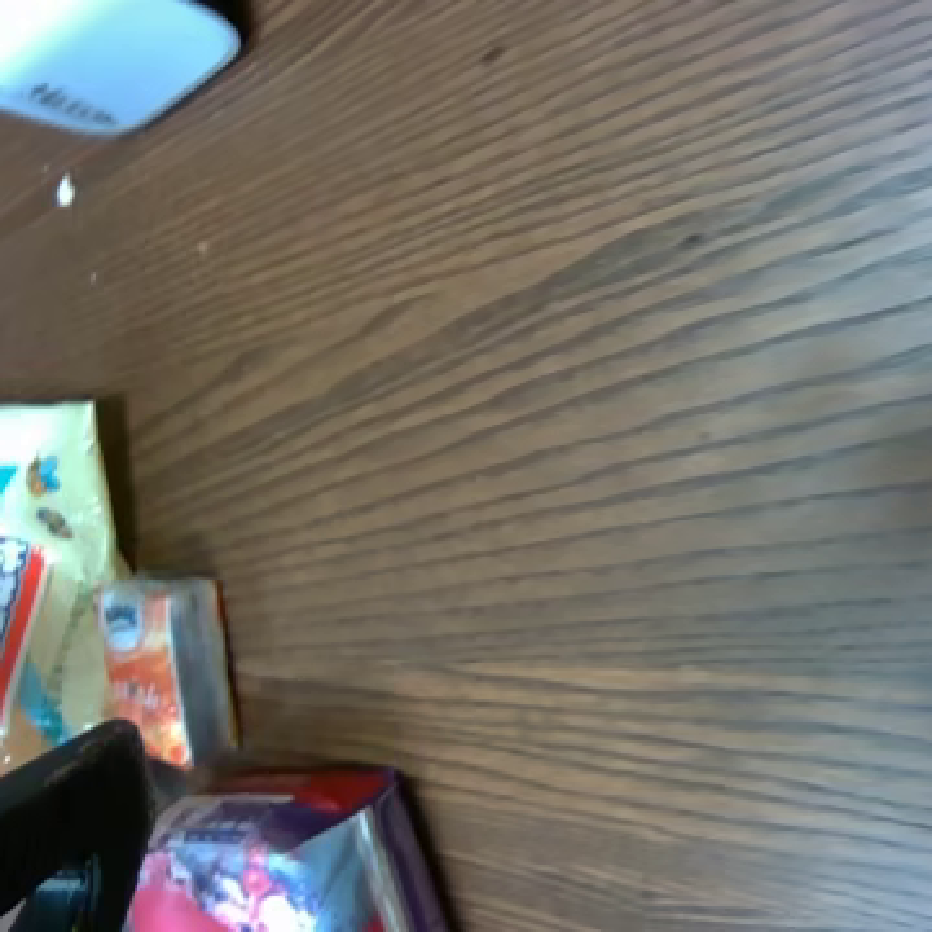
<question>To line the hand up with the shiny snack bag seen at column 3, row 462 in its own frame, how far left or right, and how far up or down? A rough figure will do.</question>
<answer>Left: 23cm, down: 7cm.</answer>
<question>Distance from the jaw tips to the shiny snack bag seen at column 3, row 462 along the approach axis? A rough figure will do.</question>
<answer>About 25cm.</answer>
